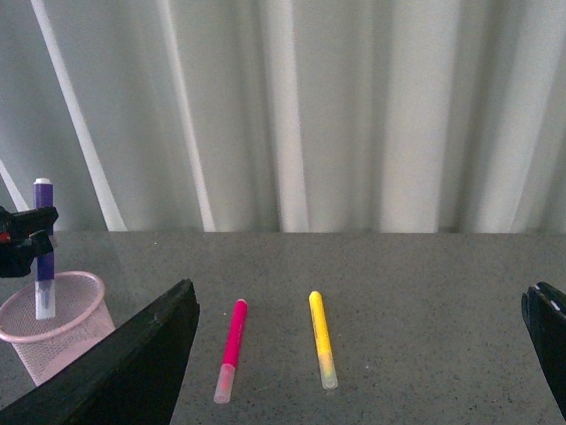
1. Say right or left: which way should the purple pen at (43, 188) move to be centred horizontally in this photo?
right
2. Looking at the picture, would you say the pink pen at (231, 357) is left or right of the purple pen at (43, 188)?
right
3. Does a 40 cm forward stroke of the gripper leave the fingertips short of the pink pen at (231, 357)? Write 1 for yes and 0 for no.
0
